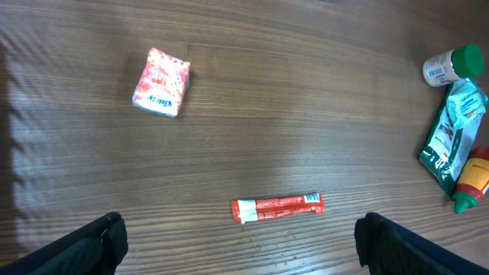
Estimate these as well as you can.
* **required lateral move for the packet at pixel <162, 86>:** left
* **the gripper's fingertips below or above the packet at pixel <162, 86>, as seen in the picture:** below
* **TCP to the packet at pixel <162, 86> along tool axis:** 9.0 inches
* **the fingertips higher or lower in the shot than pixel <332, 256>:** higher
